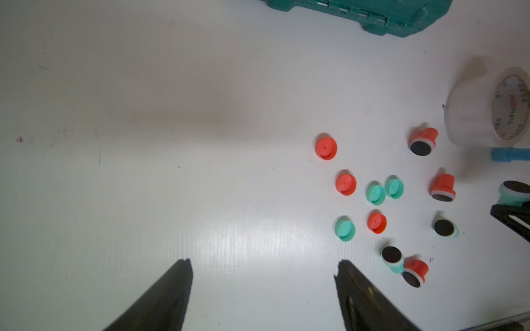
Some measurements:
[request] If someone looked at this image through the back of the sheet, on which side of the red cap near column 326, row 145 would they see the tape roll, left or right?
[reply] Left.
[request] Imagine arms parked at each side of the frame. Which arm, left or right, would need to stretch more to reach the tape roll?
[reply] Left.
